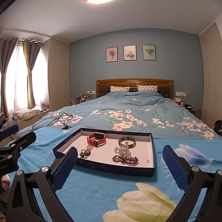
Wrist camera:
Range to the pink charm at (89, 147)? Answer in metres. I'd say 0.333 metres.
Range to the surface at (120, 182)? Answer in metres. I'd say 0.195 metres.
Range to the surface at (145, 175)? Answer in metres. I'd say 0.201 metres.
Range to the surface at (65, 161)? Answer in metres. I'd say 0.081 metres.
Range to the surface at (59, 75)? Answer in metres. I'd say 2.491 metres.
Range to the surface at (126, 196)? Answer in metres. I'd say 0.154 metres.
